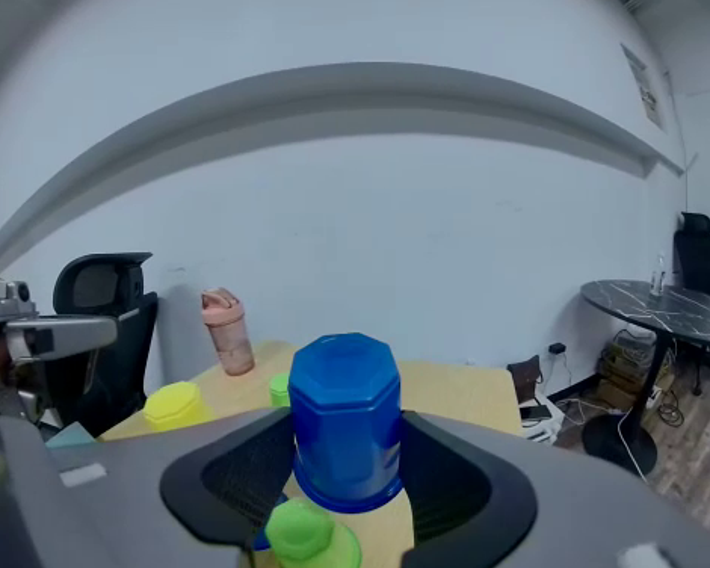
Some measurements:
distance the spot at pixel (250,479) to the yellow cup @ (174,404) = 0.119 metres.
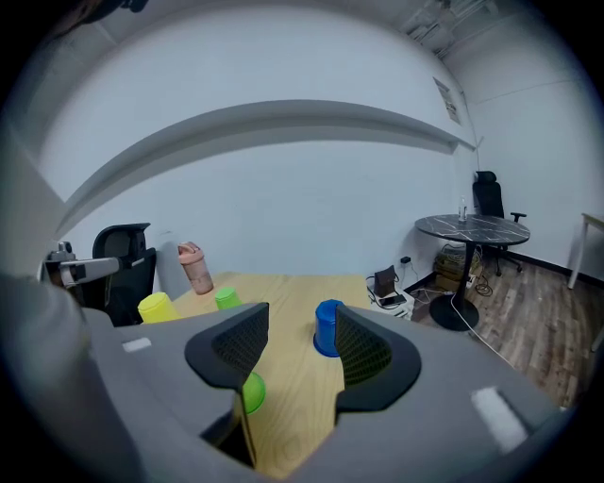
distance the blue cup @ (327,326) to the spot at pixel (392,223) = 0.985 metres.
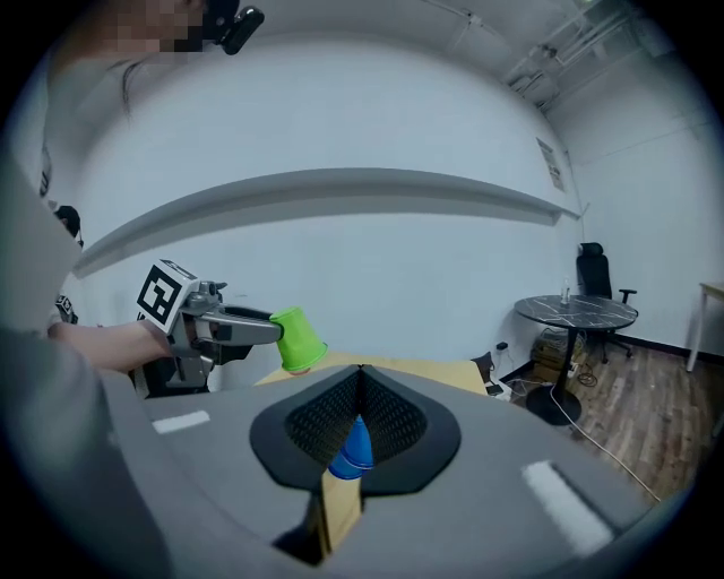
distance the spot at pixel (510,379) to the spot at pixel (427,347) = 0.944 metres.
